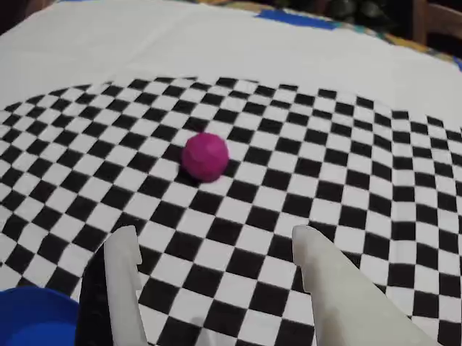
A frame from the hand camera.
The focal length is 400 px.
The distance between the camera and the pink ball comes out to eleven inches.
